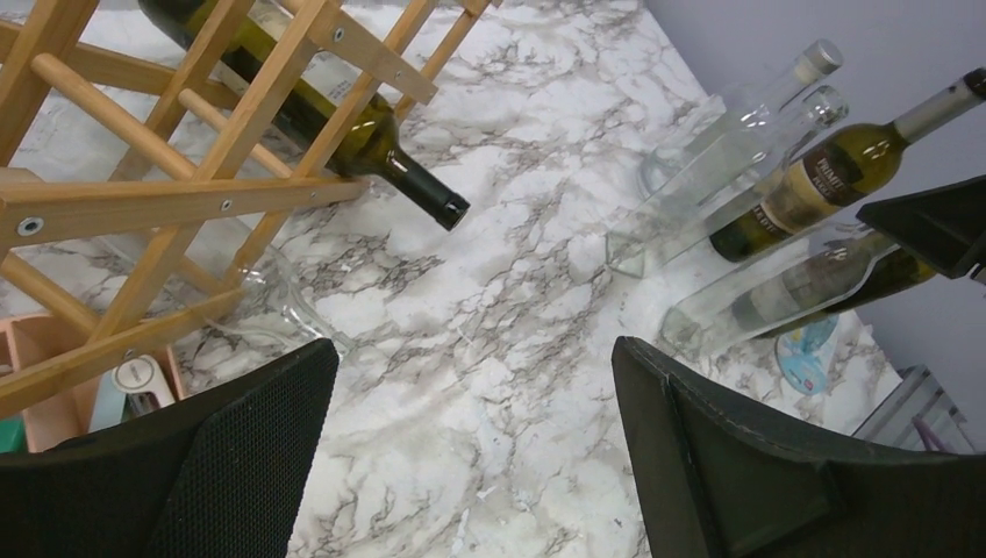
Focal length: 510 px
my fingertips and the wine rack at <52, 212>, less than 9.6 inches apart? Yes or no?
yes
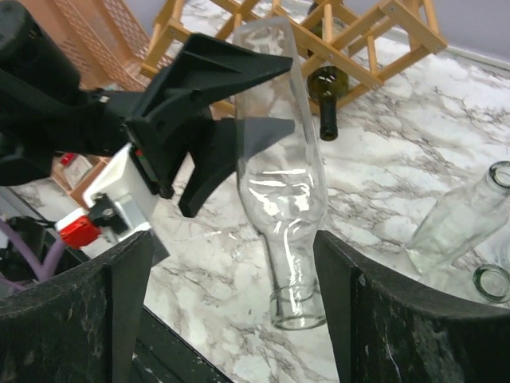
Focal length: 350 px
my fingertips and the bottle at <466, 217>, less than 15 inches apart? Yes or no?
yes
